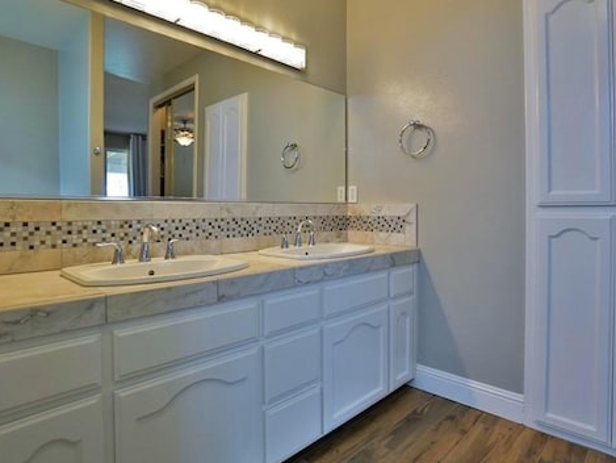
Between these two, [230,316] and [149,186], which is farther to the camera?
[149,186]

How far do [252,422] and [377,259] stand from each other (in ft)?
2.84

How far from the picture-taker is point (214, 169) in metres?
1.92

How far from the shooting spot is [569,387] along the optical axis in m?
1.64

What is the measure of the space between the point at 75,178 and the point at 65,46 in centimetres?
48

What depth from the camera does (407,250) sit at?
2.06 meters

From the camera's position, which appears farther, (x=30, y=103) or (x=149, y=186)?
(x=149, y=186)

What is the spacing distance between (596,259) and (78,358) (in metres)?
1.84

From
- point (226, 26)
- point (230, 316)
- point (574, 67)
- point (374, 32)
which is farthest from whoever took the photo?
point (374, 32)

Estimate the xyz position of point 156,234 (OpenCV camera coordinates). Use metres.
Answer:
(-0.61, 0.01, 1.68)

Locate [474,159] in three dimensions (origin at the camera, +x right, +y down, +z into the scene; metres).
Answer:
(0.85, -0.36, 1.91)

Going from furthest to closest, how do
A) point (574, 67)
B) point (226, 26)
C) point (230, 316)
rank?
point (226, 26), point (574, 67), point (230, 316)

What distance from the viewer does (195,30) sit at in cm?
180

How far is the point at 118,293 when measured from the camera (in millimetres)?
1072

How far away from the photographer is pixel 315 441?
167cm

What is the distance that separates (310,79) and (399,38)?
566mm

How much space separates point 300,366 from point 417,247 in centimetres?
98

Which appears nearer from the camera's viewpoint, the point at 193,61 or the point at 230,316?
the point at 230,316

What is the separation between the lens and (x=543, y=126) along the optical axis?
5.36ft

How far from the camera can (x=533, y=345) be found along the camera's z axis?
5.69 ft

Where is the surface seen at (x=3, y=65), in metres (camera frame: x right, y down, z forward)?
(-1.00, -0.55, 1.38)

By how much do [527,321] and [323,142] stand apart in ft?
4.87

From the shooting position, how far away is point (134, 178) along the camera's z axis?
166cm
